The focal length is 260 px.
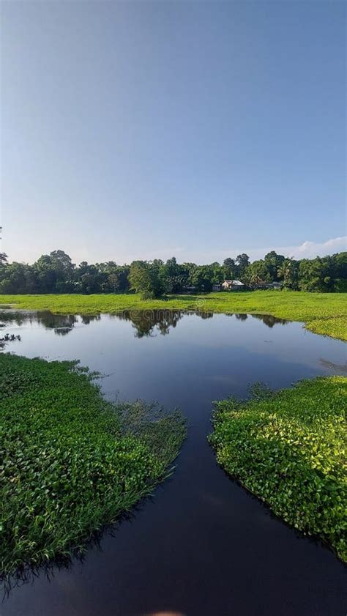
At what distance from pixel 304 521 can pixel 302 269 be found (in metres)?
68.1

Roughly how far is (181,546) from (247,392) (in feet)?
22.6

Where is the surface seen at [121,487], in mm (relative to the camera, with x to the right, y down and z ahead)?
(-1119, 3890, 5652)

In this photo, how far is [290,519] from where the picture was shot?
501 cm

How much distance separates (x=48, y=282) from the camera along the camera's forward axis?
214 ft

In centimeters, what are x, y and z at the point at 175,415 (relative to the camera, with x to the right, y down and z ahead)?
(6, 377, 914)

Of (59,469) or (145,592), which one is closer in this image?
(145,592)

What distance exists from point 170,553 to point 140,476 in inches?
65.2

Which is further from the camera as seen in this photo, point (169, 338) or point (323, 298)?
point (323, 298)

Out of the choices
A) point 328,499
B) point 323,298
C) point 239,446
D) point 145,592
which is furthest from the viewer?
point 323,298

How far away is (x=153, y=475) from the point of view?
6.21 metres

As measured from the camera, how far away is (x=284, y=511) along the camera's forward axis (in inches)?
202

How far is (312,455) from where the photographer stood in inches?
222

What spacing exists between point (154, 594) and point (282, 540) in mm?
2397

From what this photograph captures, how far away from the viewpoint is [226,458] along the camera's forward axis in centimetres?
666

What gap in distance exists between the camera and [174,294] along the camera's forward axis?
187 feet

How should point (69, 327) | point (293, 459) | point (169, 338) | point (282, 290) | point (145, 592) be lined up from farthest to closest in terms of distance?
1. point (282, 290)
2. point (69, 327)
3. point (169, 338)
4. point (293, 459)
5. point (145, 592)

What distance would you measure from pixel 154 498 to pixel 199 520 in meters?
1.10

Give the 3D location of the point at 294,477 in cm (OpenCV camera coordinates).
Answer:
(249, 348, 536)

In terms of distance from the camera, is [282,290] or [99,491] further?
[282,290]

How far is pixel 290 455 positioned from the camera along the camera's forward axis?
226 inches

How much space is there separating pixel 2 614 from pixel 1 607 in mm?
96

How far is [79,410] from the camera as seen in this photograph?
8758 mm
